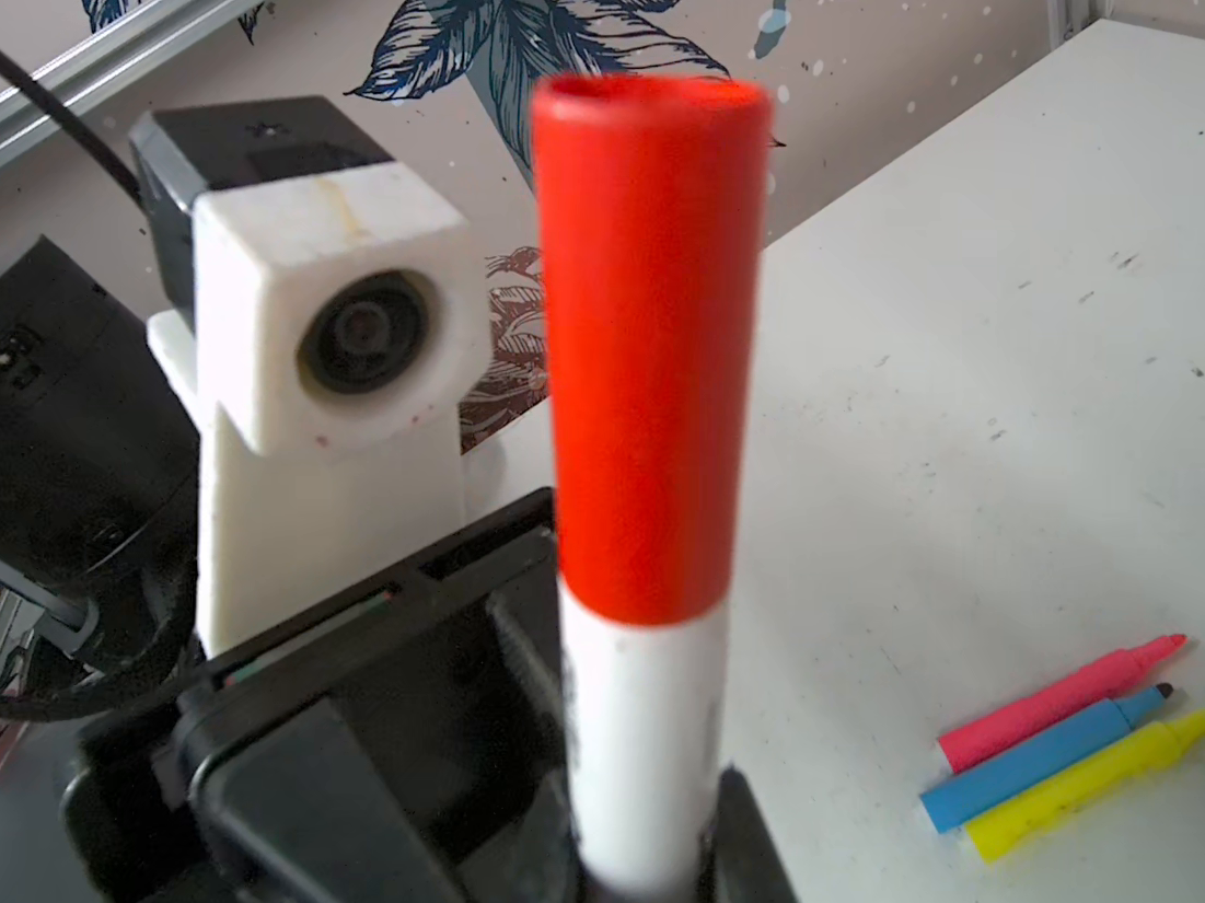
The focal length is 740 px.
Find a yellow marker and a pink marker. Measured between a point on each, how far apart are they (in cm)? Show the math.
Yellow marker: at (1090, 778), depth ≈ 31.0 cm
Pink marker: at (1058, 702), depth ≈ 33.2 cm
Difference across the image ≈ 2.1 cm
Depth difference = 33.2 - 31.0 = 2.2 cm
Total distance = √(difference across the image² + depth difference²) = √(2.1² + 2.2²) = 3.0 cm
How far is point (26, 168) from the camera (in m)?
0.501
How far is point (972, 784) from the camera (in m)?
0.325
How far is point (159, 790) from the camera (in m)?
0.122
